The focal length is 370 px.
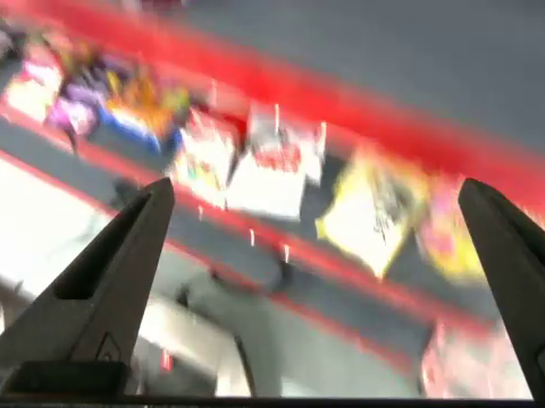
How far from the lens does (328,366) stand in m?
1.016

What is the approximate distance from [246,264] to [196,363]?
0.958ft

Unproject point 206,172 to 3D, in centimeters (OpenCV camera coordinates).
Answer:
(-12.4, -5.8, 70.1)

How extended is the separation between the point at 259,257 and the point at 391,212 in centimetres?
50.5

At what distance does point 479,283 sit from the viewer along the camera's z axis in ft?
1.961

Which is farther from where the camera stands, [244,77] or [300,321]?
[300,321]

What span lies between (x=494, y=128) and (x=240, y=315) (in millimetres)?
960

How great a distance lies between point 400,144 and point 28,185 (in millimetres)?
1348

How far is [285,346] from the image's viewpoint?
1046mm

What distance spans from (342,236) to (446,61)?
0.402m

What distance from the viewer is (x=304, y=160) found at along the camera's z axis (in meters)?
0.668

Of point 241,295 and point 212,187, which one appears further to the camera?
point 241,295

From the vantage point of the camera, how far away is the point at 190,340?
880mm

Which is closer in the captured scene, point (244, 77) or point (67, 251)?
point (244, 77)

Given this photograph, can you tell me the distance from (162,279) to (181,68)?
936 mm

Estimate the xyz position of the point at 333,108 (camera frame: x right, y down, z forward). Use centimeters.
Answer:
(4.5, -7.2, 27.6)

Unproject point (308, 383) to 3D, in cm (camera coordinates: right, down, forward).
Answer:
(9.8, 49.2, 100.9)

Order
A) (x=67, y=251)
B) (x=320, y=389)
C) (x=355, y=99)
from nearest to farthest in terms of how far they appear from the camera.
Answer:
(x=355, y=99)
(x=320, y=389)
(x=67, y=251)

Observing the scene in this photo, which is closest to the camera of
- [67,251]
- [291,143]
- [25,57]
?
[291,143]

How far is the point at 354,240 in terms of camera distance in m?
0.625

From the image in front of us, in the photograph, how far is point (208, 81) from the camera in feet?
1.031

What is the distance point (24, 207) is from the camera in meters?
1.249

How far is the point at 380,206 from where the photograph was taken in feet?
2.085
